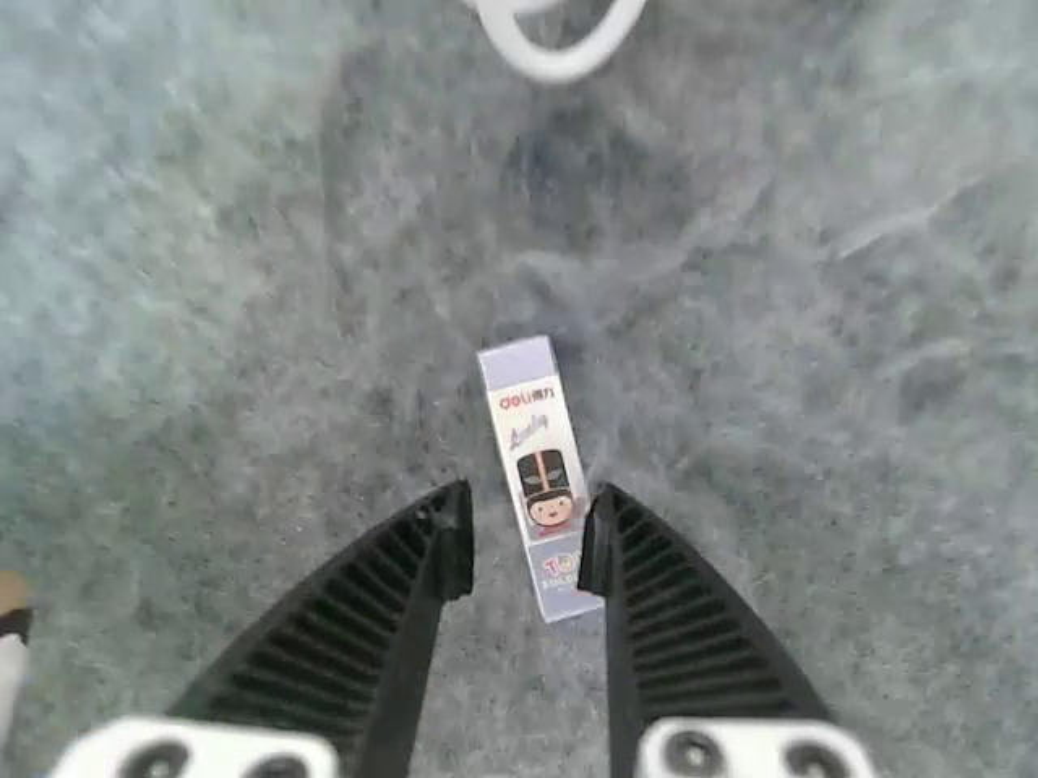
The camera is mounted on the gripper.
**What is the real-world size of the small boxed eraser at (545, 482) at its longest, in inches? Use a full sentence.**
The object referred to as the small boxed eraser at (545, 482) is roughly 2.5 in long.

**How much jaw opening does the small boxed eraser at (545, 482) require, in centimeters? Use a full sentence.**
To fit around the small boxed eraser at (545, 482), the fingers should spread 1.6 cm.

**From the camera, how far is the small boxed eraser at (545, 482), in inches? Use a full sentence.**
The camera sees the small boxed eraser at (545, 482) at a depth of 6.3 in.

